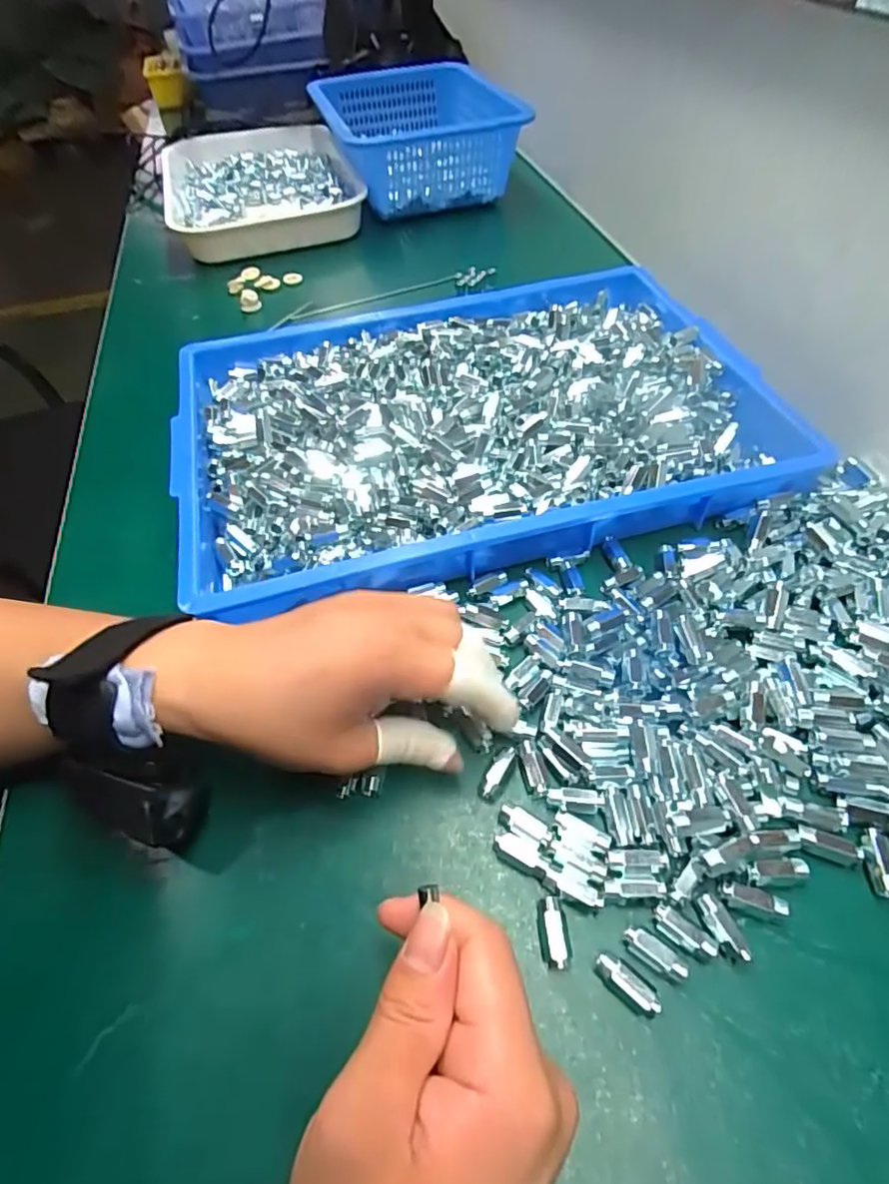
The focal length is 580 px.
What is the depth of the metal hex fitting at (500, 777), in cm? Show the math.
Opposite edges: (513, 746), (483, 800)
Actual size ~ 3.2 cm
Size in the image = sqrt((513 - 483)**2 + (800 - 746)**2) = 62 px
Distance = focal length * actual size / size in the image = 580 * 3.2 / 62 = 29.9 cm
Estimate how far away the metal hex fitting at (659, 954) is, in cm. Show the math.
Opposite edges: (624, 931), (686, 979)
Actual size ~ 3.4 cm
Size in the image = sqrt((686 - 624)**2 + (979 - 931)**2) = 78 px
Distance = focal length * actual size / size in the image = 580 * 3.4 / 78 = 25.3 cm
